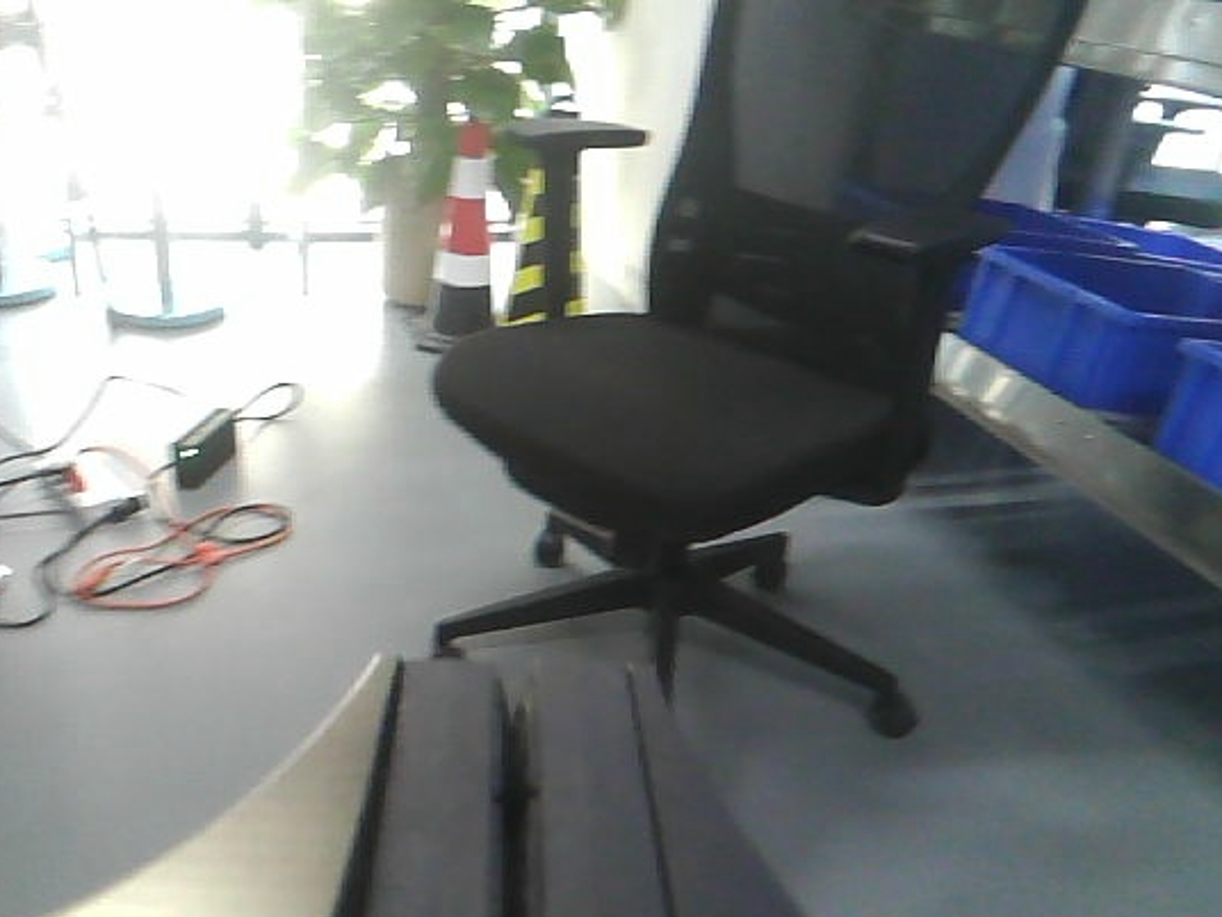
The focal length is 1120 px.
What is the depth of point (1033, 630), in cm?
171.5
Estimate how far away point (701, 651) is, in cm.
160.6
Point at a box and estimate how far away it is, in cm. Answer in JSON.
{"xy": [1202, 432], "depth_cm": 134.3}
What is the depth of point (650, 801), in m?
0.091
